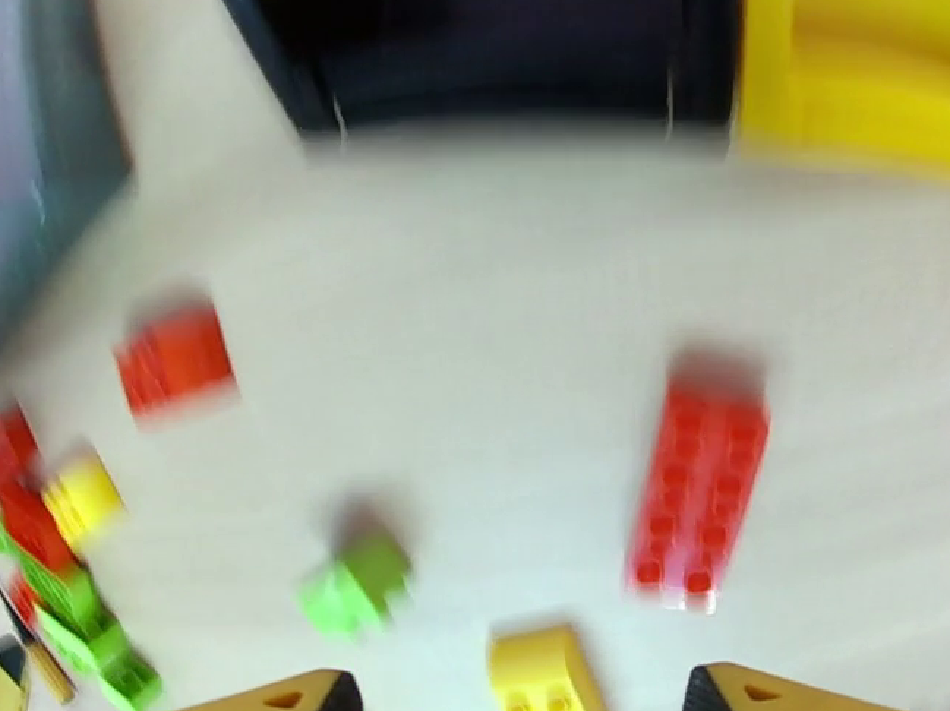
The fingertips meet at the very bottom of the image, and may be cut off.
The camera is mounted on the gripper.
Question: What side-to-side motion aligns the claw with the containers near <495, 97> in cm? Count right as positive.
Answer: -0.6

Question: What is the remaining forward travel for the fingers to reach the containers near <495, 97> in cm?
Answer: 10.4

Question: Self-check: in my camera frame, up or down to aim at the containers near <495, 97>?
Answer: up

